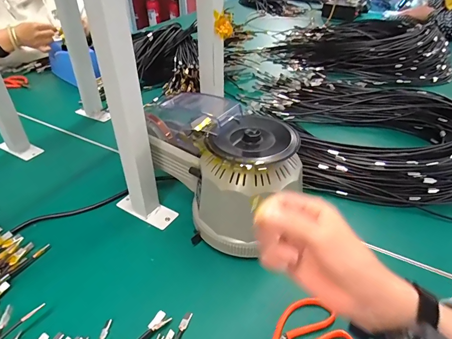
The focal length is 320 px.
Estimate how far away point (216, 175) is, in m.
0.400
